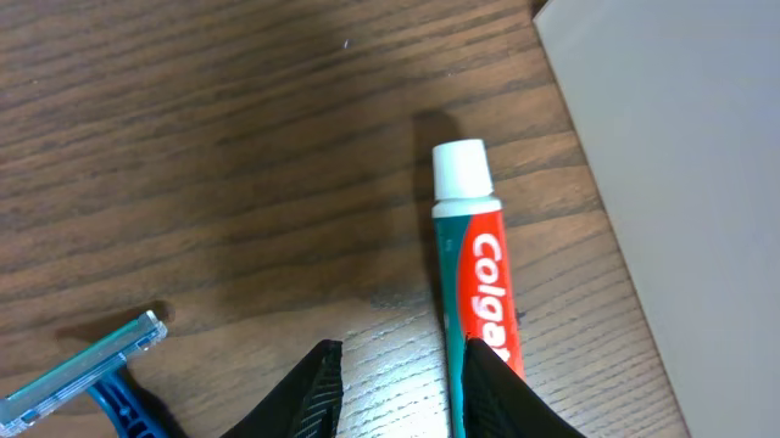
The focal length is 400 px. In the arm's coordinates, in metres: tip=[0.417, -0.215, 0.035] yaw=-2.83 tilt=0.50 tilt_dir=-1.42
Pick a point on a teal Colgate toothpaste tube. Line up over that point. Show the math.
Teal Colgate toothpaste tube: pixel (467, 208)
Where the gripper would land: (378, 321)
Gap right in the picture ≈ 0.025 m
Gap up in the picture ≈ 0.038 m
Picture right, in the arm's axes = (cos(yaw), sin(yaw)) = (cos(-2.83), sin(-2.83)) = (-0.952, -0.307)
Picture up, in the arm's axes = (-sin(yaw), cos(yaw)) = (0.307, -0.952)
Move = gap right × picture right + gap up × picture up = 0.025 × (-0.952, -0.307) + 0.038 × (0.307, -0.952) = (-0.012, -0.044) m
Target = tip + move = (0.417, -0.215) + (-0.012, -0.044) = (0.405, -0.259) m
Distance to move = √((-0.012)² + (-0.044)²) = 0.046 m
Lined up to begin with (within 0.02 m)? 0.046 ≥ 0.02, so no
